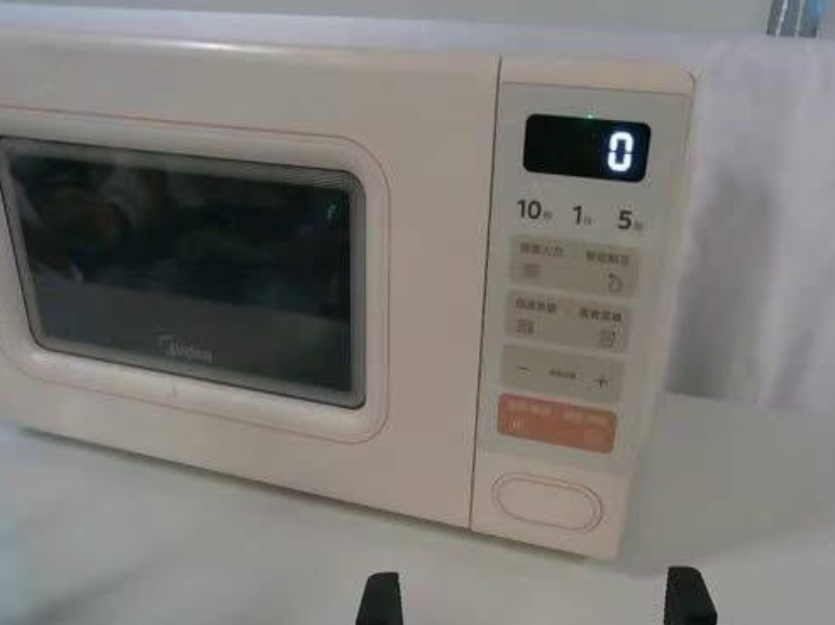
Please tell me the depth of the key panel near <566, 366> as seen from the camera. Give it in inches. Roughly 12.4 in from the viewpoint.
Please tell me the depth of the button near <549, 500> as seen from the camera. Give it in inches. Roughly 13.7 in from the viewpoint.
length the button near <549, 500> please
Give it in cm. Looks like 5.8 cm.
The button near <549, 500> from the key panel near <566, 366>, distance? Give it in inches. 3.0 in
